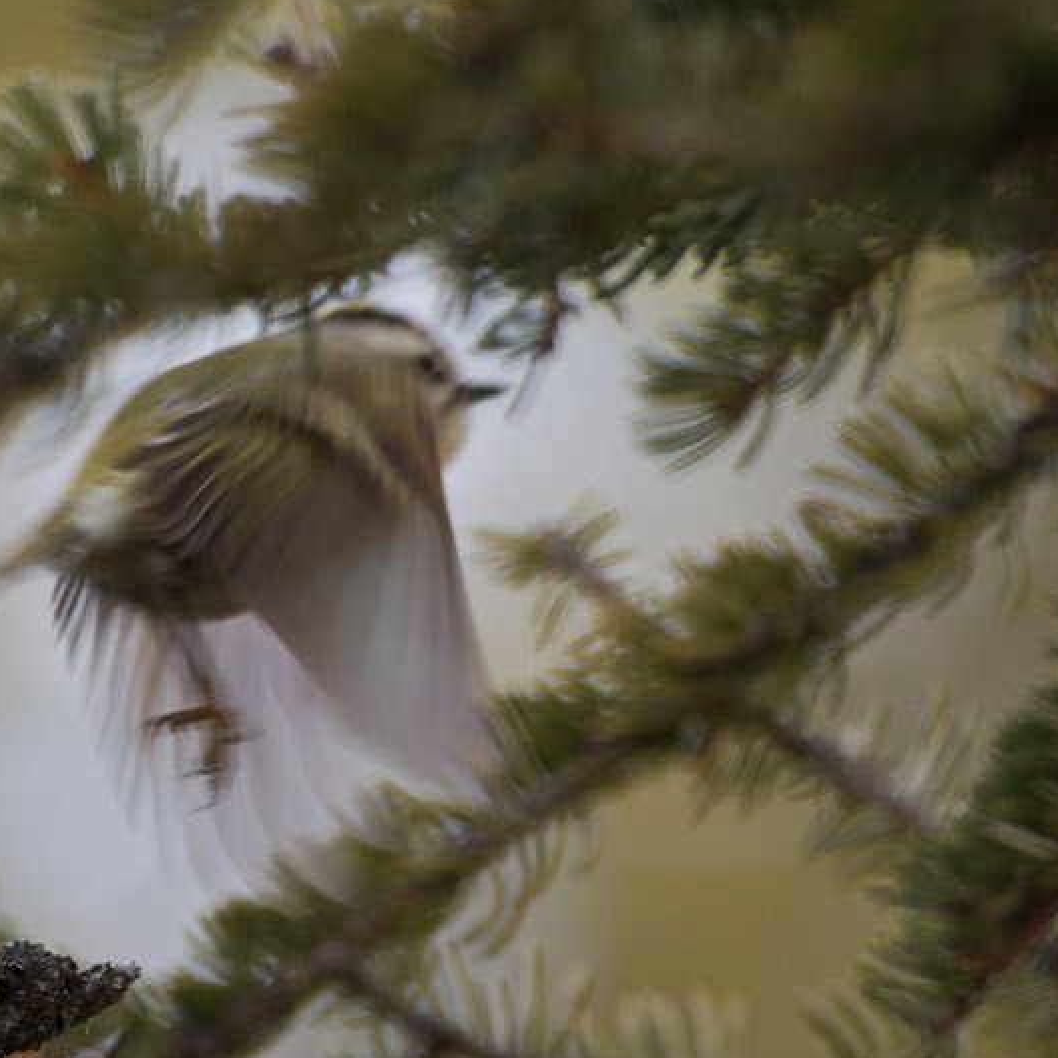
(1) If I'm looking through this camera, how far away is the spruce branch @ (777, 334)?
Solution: 28.2 centimeters
